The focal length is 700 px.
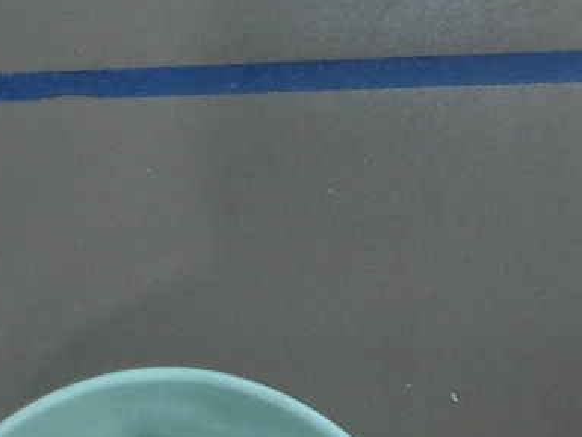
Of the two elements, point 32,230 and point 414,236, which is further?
point 32,230

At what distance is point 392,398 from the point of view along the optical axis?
0.204 meters

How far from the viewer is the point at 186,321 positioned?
0.220 meters

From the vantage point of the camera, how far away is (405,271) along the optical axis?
211 mm

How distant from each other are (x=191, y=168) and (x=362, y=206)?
0.184 feet

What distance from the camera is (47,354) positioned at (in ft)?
0.740

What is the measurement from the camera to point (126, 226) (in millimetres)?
229

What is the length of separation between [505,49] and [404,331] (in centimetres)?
9.4

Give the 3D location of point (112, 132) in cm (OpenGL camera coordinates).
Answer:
(-5.7, 2.7, -23.7)

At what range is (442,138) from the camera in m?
0.217

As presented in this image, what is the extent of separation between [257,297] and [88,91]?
0.292 ft

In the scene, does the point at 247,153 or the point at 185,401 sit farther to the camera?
the point at 247,153

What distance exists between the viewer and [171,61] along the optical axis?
0.780 feet

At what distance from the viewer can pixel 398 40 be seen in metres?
0.226

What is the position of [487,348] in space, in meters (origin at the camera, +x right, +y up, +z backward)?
(0.058, -0.039, -0.202)

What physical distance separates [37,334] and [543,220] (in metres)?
0.162

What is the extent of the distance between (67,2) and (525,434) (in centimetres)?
20.3

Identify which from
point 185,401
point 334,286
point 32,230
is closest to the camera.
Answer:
point 185,401

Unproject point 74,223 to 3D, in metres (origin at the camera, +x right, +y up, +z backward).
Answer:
(-0.069, -0.002, -0.233)

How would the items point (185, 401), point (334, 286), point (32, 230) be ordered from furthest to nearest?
1. point (32, 230)
2. point (334, 286)
3. point (185, 401)

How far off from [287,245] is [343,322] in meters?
0.030

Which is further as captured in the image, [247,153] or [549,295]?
[247,153]

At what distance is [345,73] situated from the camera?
0.227 m
